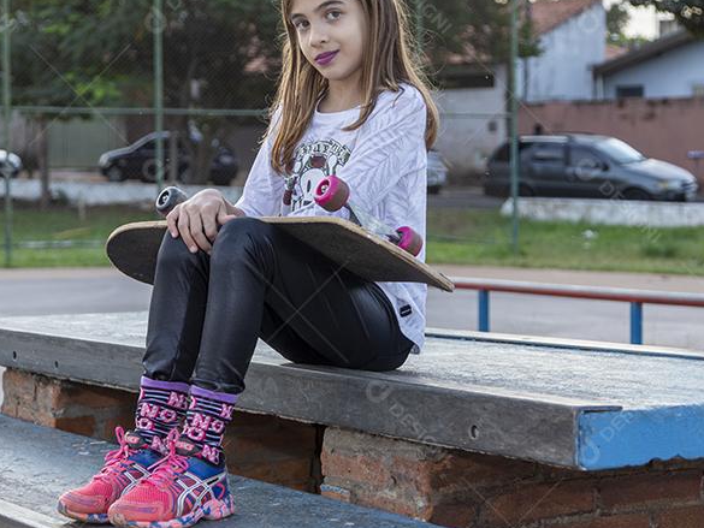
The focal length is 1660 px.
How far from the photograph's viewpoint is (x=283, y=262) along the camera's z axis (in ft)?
10.8

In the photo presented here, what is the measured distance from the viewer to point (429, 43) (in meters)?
25.2

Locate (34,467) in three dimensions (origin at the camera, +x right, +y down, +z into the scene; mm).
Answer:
(-720, 461, 3720)

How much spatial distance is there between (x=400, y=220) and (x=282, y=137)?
0.37 meters

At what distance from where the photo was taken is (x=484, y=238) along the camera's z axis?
2298 centimetres

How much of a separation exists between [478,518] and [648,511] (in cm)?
40

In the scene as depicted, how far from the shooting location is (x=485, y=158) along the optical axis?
132 ft

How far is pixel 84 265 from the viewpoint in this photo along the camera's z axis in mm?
19165

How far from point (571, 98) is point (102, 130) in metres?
18.3

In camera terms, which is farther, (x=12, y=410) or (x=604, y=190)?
(x=604, y=190)

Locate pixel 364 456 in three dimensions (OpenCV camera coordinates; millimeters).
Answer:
(25, 394, 3379)

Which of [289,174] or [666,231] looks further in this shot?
[666,231]

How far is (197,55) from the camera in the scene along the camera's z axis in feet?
80.7

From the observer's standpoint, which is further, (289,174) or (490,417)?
(289,174)

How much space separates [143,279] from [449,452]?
115 centimetres

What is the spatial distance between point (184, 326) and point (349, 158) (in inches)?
25.3

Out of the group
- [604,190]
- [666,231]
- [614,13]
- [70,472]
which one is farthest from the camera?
[614,13]

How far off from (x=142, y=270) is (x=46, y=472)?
0.54 metres

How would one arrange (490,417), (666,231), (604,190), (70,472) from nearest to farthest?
(490,417) < (70,472) < (666,231) < (604,190)

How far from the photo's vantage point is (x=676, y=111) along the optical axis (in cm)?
3892

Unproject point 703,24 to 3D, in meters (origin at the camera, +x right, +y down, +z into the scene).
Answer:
(6.57, -4.47, 31.34)

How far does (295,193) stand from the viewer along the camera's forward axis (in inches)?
149

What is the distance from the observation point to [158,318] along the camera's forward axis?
3.27 metres
